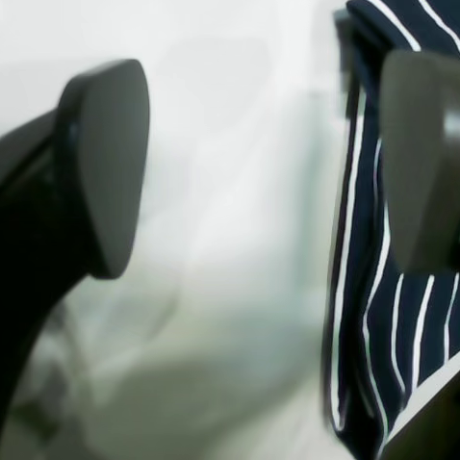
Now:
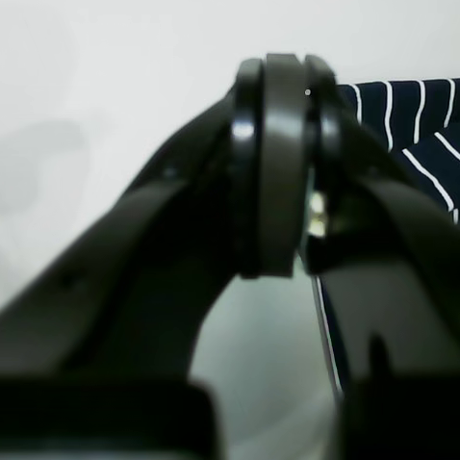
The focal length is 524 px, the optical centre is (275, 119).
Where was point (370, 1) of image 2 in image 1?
out of view
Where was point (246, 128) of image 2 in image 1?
moved
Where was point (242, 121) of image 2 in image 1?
moved
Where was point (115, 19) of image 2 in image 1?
out of view
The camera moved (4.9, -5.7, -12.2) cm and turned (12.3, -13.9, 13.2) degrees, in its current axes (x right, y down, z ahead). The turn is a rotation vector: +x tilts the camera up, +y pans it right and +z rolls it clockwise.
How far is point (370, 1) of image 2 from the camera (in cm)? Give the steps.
Same point in image 1: out of view, so can't triangulate
Estimated depth ≈ 30.4 cm
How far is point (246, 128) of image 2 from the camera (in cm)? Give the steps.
Same point in image 1: it moved, so can't triangulate
Estimated depth ≈ 9.5 cm
